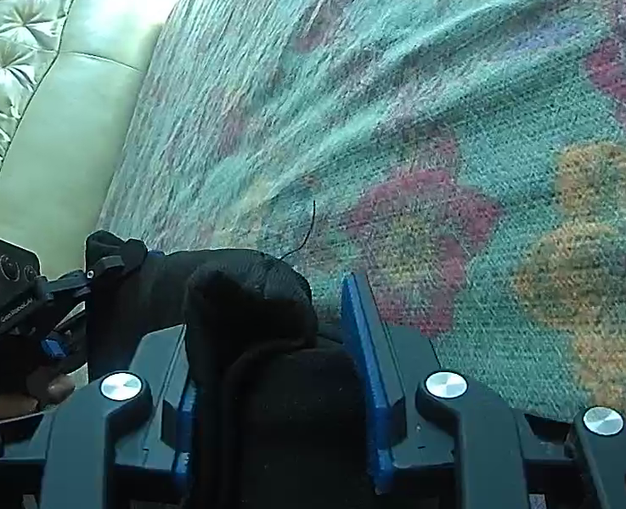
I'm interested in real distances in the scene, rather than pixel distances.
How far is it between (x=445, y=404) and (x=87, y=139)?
1.266 m

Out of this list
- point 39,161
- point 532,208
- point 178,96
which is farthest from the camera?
point 39,161

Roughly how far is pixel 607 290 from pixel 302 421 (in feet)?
0.255

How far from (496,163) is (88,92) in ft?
4.123

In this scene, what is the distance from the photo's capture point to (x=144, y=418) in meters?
0.079

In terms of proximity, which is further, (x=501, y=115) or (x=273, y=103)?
(x=273, y=103)

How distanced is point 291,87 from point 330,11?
5.7 centimetres

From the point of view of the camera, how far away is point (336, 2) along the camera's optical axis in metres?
0.296

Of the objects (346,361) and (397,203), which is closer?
(346,361)

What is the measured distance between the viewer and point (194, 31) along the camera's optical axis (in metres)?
0.819

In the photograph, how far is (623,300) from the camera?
108 millimetres

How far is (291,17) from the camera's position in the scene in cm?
36.4

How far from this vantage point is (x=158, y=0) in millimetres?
1267

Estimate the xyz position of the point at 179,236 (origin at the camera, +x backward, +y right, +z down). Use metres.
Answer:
(-0.483, -0.126, -0.015)

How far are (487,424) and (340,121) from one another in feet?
0.672

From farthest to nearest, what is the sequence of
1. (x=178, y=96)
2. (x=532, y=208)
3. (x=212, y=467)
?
(x=178, y=96) > (x=532, y=208) > (x=212, y=467)

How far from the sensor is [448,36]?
186 millimetres

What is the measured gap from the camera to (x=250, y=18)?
0.494 meters

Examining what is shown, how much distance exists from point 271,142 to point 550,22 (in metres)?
0.222

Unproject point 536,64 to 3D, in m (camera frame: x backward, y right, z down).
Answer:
(-0.142, 0.070, -0.056)

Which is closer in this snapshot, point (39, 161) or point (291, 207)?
point (291, 207)

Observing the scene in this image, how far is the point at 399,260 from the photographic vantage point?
18.7 centimetres

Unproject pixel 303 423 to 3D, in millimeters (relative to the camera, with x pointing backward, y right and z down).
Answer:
(-100, -2, 34)
